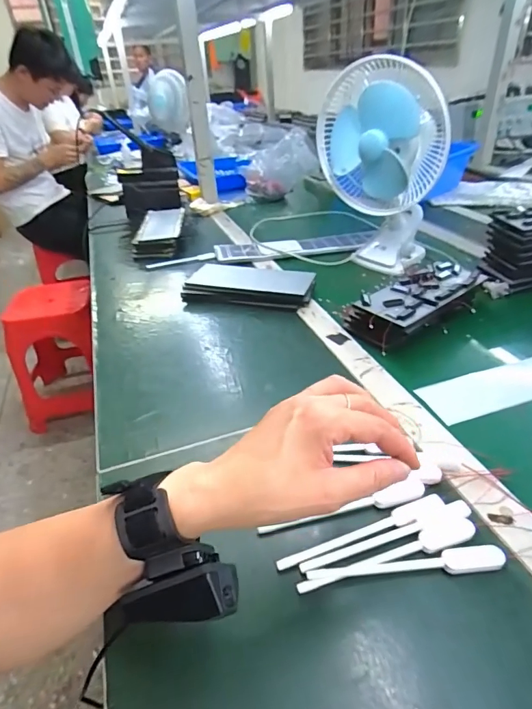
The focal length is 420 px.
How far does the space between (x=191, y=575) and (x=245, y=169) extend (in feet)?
3.748

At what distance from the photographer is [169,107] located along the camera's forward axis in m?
1.610

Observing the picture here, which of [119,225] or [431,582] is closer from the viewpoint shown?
[431,582]

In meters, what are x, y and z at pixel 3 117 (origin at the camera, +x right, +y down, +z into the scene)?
(-0.936, -0.846, 1.512)

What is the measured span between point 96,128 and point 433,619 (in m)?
2.833

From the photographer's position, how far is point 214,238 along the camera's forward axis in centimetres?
92.2

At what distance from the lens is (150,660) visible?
279 millimetres

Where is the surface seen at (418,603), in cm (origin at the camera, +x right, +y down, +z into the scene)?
(10.5, 17.2, 29.3)

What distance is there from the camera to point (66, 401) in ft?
4.880

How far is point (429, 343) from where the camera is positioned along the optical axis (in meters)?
0.567

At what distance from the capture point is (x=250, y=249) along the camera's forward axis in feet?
2.695

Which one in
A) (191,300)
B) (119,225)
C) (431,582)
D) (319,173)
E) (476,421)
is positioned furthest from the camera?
(319,173)

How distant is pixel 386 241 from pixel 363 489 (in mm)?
597

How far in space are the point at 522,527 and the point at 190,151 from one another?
5.247 feet

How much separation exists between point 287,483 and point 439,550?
15.9 centimetres

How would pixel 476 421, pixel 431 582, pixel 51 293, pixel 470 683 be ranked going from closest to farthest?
pixel 470 683 → pixel 431 582 → pixel 476 421 → pixel 51 293

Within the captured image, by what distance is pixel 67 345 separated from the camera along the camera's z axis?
1.691m

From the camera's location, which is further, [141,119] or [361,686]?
[141,119]

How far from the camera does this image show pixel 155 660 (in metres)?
0.279

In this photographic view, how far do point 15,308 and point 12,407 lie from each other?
1.842 feet

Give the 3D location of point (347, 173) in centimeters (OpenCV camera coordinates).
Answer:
(13.2, -29.4, 68.6)

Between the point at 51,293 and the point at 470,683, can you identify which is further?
the point at 51,293

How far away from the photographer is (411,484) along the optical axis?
36.8 centimetres
